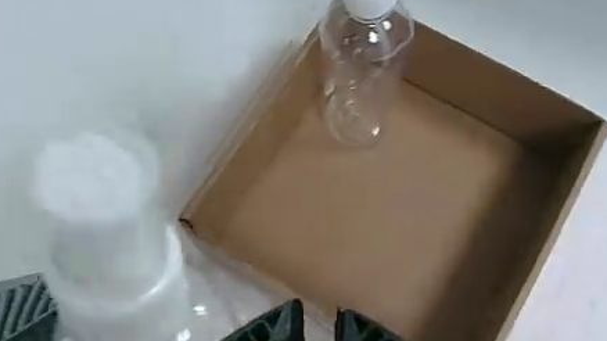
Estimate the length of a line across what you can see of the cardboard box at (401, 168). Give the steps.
Actual size ~ 16.1 cm
Endpoints: (324, 313), (466, 47)
Apparent size = sqrt((466 - 324)**2 + (313 - 47)**2) = 302 px
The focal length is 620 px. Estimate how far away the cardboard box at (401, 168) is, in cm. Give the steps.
Distance from the camera = focal length * actual size / apparent size = 620 * 16.1 / 302 = 33.1 cm
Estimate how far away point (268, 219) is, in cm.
36.0
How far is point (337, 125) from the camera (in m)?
0.373
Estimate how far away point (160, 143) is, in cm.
36.1
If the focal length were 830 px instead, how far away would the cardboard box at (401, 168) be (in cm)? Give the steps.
Distance from the camera = focal length * actual size / apparent size = 830 * 16.1 / 302 = 44.2 cm
